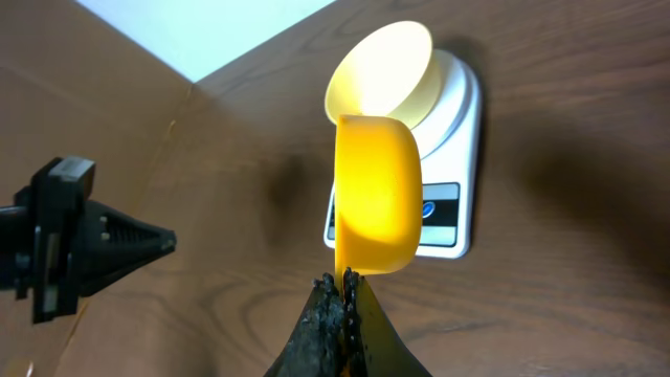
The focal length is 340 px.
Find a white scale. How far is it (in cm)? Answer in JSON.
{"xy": [445, 134], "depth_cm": 30.1}
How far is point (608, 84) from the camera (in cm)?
26.3
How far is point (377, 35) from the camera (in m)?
0.345
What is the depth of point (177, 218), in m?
0.667
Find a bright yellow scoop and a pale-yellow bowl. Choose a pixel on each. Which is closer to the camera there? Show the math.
Bright yellow scoop: pixel (378, 163), depth ≈ 11.1 cm
Pale-yellow bowl: pixel (384, 84), depth ≈ 36.2 cm
Depths: 11.1 < 36.2
Closer to the camera: bright yellow scoop
